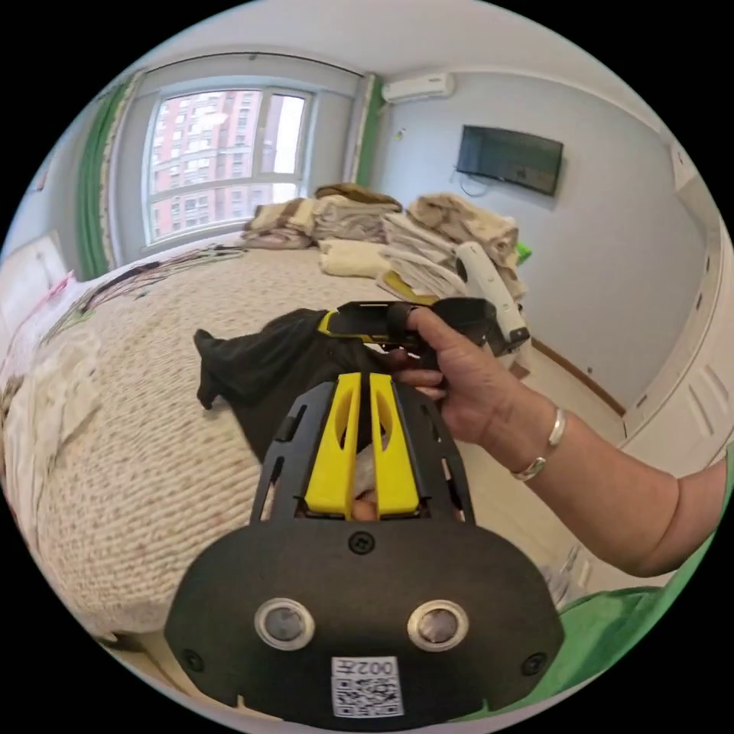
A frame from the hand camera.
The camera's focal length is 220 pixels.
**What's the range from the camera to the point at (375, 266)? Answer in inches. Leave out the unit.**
25.0

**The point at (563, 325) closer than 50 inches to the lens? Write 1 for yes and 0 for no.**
0

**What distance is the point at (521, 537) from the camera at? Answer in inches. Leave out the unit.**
26.3

